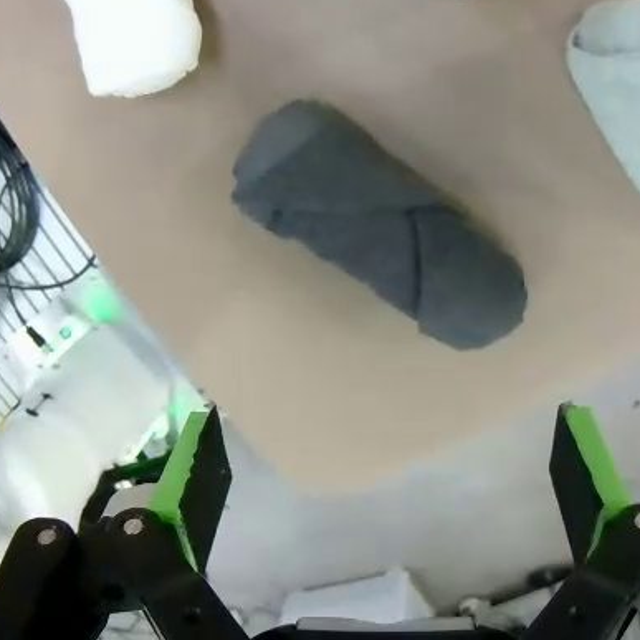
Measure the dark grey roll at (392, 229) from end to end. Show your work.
Physical size ≈ 20.4 cm
Opposite edges: (251, 136), (521, 315)
Size in pixels = √((521 - 251)² + (315 - 136)²) = 324 px
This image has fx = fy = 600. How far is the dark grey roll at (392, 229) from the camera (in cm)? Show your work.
Distance = focal length · physical size / size in pixels = 600 · 20.4 / 324 = 37.8 cm
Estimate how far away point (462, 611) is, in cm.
188.0
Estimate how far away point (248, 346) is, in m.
0.486
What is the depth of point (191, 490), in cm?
10.9
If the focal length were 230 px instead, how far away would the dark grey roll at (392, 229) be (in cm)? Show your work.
Distance = focal length · physical size / size in pixels = 230 · 20.4 / 324 = 14.5 cm
